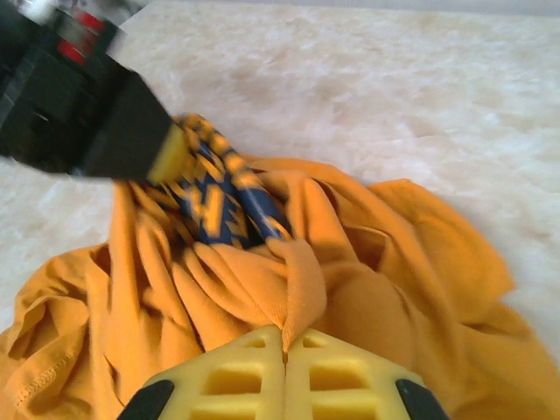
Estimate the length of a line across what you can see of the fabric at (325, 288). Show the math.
Physical size ≈ 35.7 cm
Edges: (23, 288), (510, 288)
Size in pixels = 510 - 23 = 487 px
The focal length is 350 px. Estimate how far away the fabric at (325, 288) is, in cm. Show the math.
Depth = focal length * physical size / size in pixels = 350 * 35.7 / 487 = 25.7 cm
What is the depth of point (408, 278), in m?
0.209
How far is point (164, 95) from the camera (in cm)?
47.8
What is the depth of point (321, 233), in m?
0.171
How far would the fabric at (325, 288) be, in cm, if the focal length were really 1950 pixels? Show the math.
Depth = focal length * physical size / size in pixels = 1950 * 35.7 / 487 = 142.9 cm
